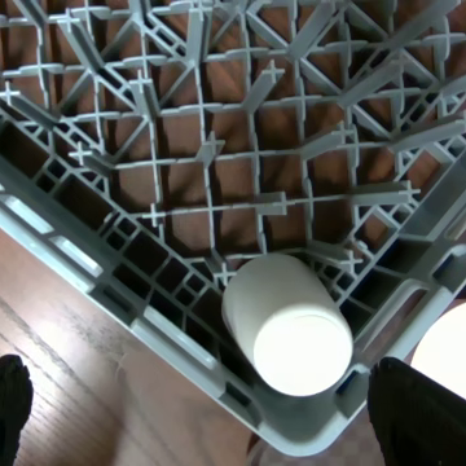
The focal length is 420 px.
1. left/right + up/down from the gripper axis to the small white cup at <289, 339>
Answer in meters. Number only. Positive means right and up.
[+0.053, -0.083]
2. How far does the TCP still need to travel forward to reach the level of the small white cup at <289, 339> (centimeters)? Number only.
11.3
